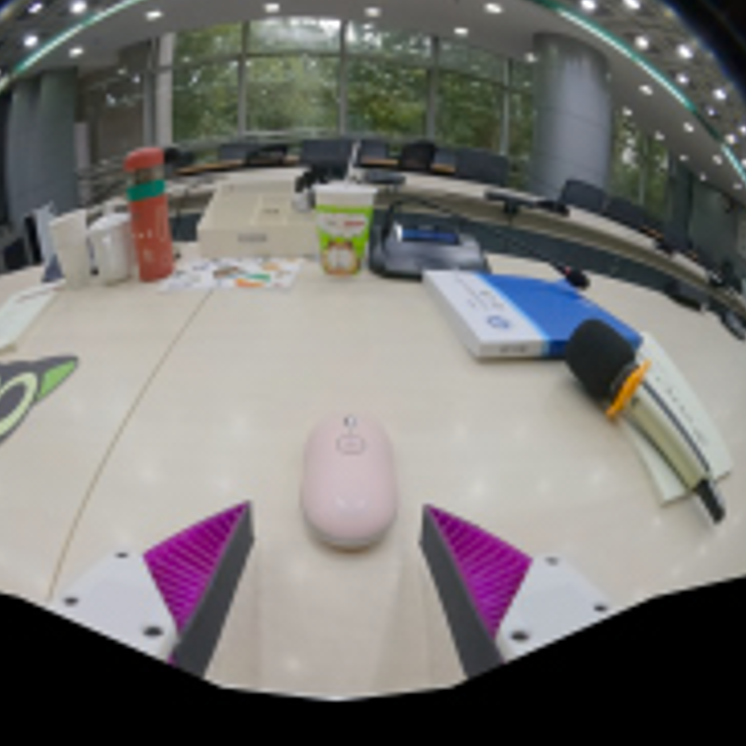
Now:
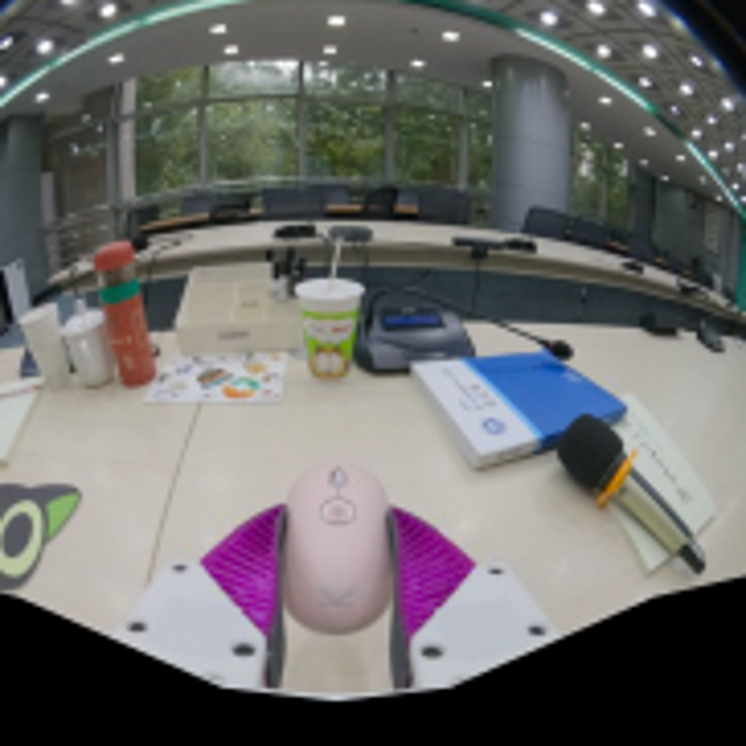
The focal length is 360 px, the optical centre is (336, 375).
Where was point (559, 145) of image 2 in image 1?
[600, 124]
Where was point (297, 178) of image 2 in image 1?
[337, 133]
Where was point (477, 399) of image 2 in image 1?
[485, 301]
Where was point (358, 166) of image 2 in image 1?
[400, 127]
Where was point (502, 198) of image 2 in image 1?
[540, 168]
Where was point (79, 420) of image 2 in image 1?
[93, 307]
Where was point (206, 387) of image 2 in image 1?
[220, 279]
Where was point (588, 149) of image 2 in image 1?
[631, 137]
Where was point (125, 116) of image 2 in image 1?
[162, 68]
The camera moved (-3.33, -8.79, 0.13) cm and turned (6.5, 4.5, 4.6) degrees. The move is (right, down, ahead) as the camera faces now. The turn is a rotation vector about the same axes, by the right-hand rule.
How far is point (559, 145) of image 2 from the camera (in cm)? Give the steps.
Match in image 1: (600, 124)
Lens distortion: too large to triangulate
Estimated depth ≈ 268.7 cm
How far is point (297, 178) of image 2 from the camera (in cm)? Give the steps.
Match in image 1: (337, 133)
Lens distortion: too large to triangulate
Estimated depth ≈ 449.6 cm
